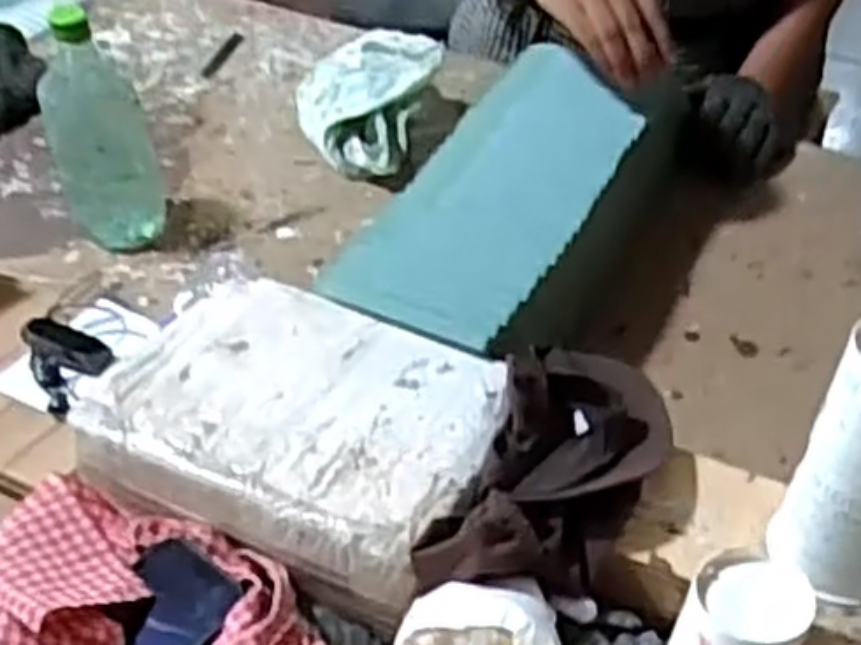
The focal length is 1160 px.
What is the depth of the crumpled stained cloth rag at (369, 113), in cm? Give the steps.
Edge pixels: (398, 30), (345, 175)
True size ~ 15.4 cm
Size in pixels = sqrt((398 - 345)**2 + (175 - 30)**2) = 154 px
Depth = focal length * true size / size in pixels = 1160 * 15.4 / 154 = 116.0 cm
